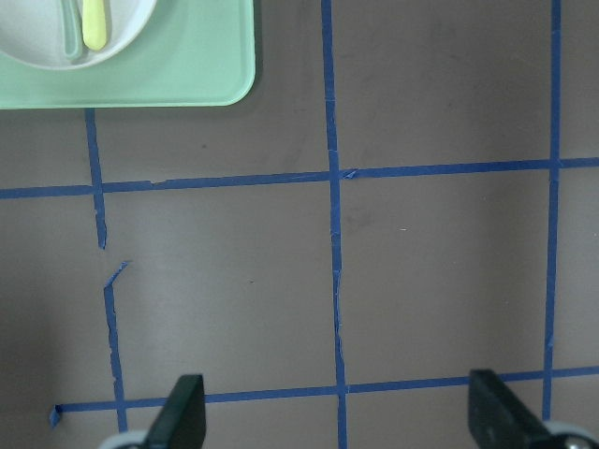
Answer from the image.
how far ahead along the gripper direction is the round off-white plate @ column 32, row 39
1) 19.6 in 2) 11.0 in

2) 11.0 in

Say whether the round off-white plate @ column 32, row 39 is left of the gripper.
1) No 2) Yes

2) Yes

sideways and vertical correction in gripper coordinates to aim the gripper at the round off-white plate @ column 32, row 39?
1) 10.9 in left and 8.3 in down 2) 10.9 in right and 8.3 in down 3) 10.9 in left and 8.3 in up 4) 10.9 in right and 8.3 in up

3) 10.9 in left and 8.3 in up

